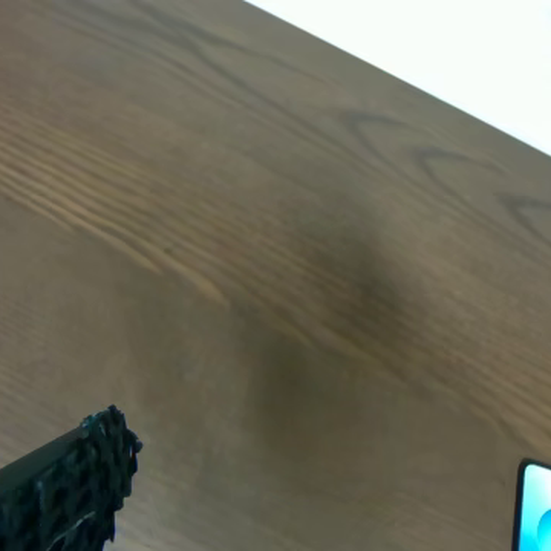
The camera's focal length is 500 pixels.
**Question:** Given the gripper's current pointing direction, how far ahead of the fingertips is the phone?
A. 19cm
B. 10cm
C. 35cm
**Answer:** A.

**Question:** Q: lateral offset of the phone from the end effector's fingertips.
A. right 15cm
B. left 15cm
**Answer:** A.

